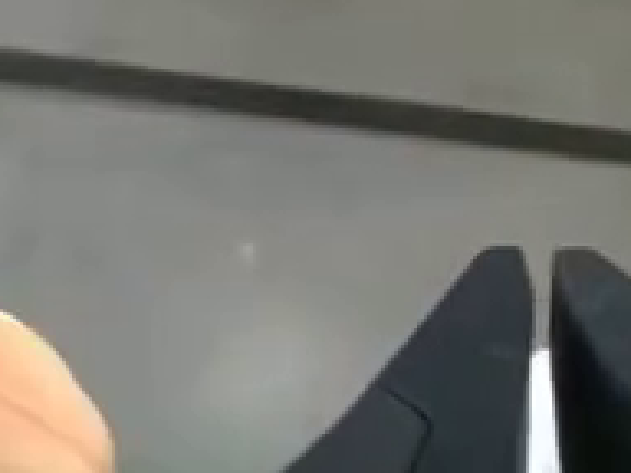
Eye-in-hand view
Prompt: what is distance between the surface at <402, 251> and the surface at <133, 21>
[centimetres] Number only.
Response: 62.0

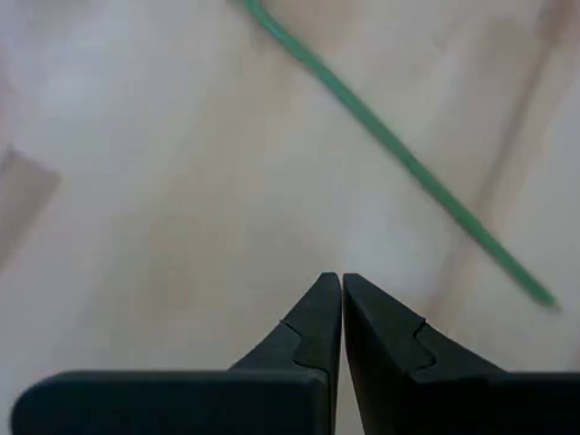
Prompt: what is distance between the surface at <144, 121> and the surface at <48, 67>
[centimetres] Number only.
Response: 4.3

